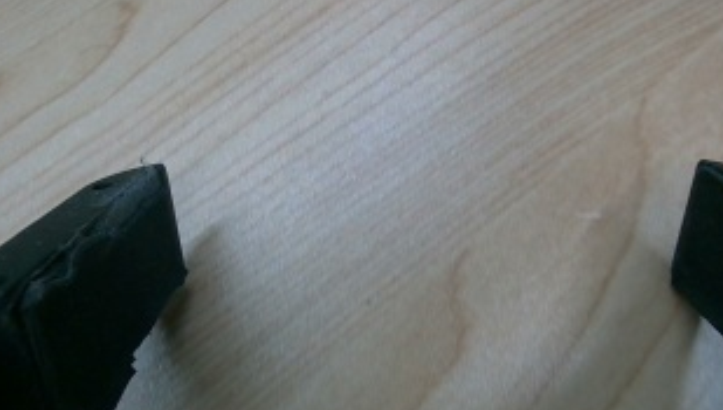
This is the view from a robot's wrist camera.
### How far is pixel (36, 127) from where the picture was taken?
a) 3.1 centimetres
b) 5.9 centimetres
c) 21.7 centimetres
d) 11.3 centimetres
d)

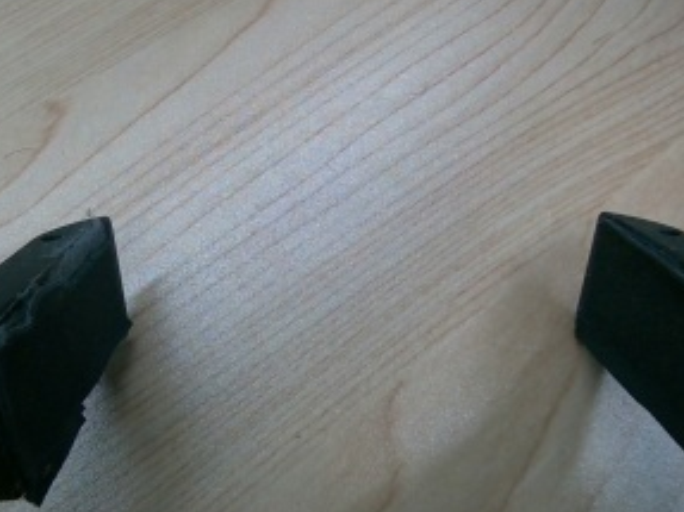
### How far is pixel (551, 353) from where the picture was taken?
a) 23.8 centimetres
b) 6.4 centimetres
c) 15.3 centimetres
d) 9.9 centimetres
d)

